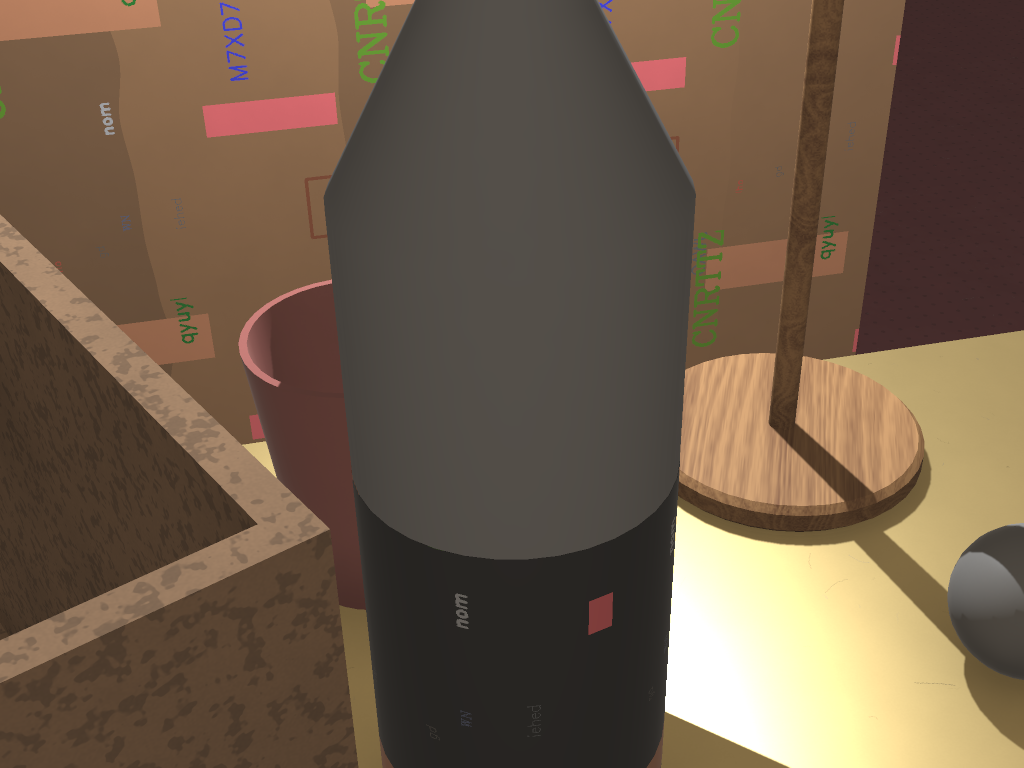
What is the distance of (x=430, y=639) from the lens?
1.152ft

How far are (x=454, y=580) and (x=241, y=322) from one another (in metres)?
0.705

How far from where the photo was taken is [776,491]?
1.892 ft

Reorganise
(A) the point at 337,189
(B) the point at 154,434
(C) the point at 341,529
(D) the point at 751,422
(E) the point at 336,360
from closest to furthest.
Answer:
(B) the point at 154,434 → (A) the point at 337,189 → (C) the point at 341,529 → (E) the point at 336,360 → (D) the point at 751,422

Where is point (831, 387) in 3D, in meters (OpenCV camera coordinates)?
(0.151, 0.002, 0.642)

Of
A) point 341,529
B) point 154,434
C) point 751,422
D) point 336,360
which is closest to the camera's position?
point 154,434

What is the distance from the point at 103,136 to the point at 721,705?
2.011 ft

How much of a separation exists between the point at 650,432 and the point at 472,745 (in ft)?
0.344

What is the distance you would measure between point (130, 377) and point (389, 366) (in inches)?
2.33

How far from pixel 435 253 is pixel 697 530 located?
31.8 centimetres

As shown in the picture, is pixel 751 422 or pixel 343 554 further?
pixel 751 422

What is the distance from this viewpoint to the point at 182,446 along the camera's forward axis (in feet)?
0.849

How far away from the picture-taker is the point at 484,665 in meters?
0.349

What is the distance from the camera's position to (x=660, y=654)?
0.379 m

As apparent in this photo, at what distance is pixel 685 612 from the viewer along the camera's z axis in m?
0.536

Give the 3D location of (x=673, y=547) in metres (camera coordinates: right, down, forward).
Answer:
(0.044, 0.044, 0.369)

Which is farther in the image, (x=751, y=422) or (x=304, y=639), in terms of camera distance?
(x=751, y=422)

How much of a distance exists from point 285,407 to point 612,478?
7.43 inches

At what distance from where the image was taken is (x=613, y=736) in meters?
0.374

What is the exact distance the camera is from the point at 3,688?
20.8cm

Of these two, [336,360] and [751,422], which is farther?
[751,422]

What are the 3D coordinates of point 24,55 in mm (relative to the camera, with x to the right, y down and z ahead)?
(-313, -211, 871)

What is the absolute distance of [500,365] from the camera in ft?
0.977
